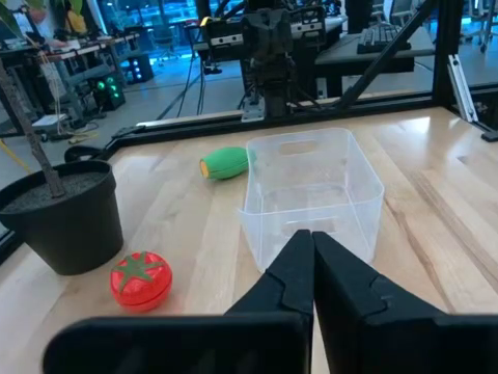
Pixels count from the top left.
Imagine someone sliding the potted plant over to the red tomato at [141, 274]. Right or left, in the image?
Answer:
Right.
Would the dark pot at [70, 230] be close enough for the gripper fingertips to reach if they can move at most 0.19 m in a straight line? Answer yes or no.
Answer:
No.
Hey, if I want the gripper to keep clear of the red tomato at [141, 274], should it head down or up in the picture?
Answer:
Up.
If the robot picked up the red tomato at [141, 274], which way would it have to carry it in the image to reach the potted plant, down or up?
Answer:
Up.
